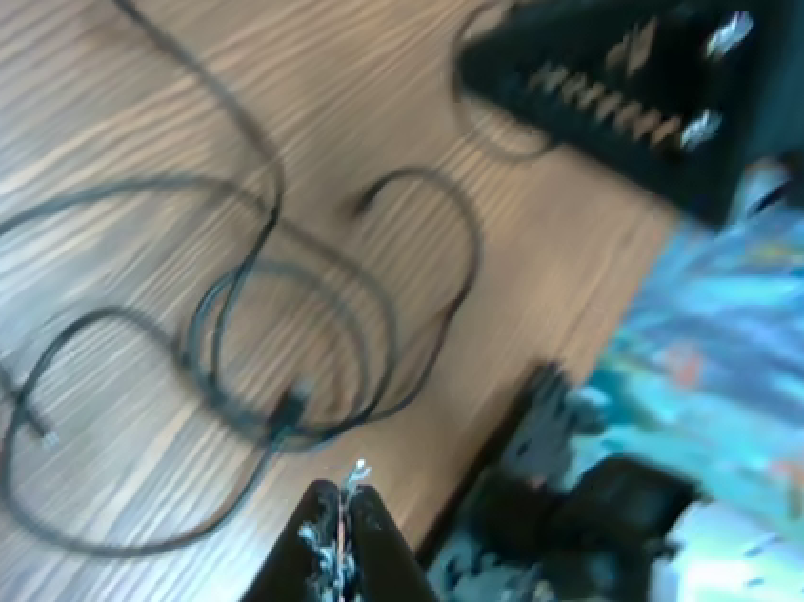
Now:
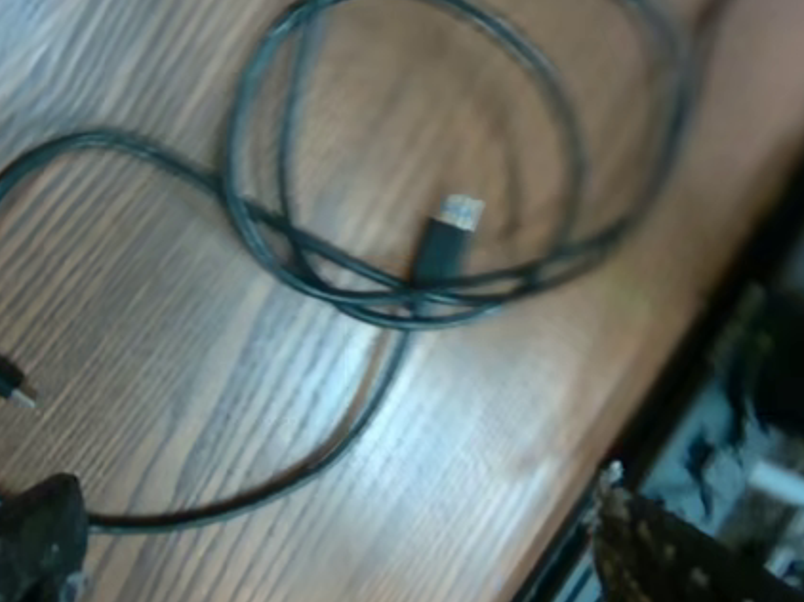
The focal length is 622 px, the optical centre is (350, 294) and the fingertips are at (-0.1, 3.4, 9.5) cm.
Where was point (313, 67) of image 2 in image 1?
[234, 301]
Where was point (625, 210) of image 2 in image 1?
[398, 403]
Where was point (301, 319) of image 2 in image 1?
[207, 434]
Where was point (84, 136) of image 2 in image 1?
[118, 311]
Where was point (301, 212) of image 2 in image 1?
[220, 371]
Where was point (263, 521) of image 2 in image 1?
[159, 569]
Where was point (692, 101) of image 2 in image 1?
[442, 355]
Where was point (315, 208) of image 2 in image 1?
[226, 370]
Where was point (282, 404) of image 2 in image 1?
[186, 488]
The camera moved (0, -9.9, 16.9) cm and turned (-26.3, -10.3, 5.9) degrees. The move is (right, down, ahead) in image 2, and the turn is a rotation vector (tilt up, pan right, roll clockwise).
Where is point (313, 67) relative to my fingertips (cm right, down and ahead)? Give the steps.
Match in image 1: (234, 301)
Lens distortion: small
Corrected for the turn = (234, 301) rotated by (26.3, 10.3, -5.9) degrees = (328, 5)
Disparity in y = 5 - 67 = -62 px
Pixels from centre = 5 - 294 = -289 px
Depth = (focal length * move down - pixels from centre * move ahead) / disparity = (622 * (-9.9) - (-289) * 16.9) / (-62) = (-6157.8 - (-4884.1)) / (-62) = -1273.7 / (-62) = 20.5 cm
Right of the camera = (x - centre x) * depth / focal length = (313 - 350) * 20.5 / 622 = -1.2 cm
Down from the camera = (y - centre y) * depth / focal length = (67 - 294) * 20.5 / 622 = -7.5 cm
Offset = (right, down, depth) - fingertips = (-1.2, -7.5, 20.5) - (-0.1, 3.4, 9.5) = (-1.1, -10.9, 11.0) cm
Between the fingers? no
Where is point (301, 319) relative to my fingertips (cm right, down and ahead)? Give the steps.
Match in image 1: (207, 434)
Lens distortion: small
Corrected for the turn = (207, 434) rotated by (26.3, 10.3, -5.9) degrees = (323, 151)
Disparity in y = 151 - 319 = -168 px
Pixels from centre = 151 - 294 = -143 px
Depth = (focal length * move down - pixels from centre * move ahead) / disparity = (622 * (-9.9) - (-143) * 16.9) / (-168) = (-6157.8 - (-2416.7)) / (-168) = -3741.1 / (-168) = 22.3 cm
Right of the camera = (x - centre x) * depth / focal length = (301 - 350) * 22.3 / 622 = -1.8 cm
Down from the camera = (y - centre y) * depth / focal length = (319 - 294) * 22.3 / 622 = 0.9 cm
Offset = (right, down, depth) - fingertips = (-1.8, 0.9, 22.3) - (-0.1, 3.4, 9.5) = (-1.7, -2.5, 12.8) cm
Between the fingers? no
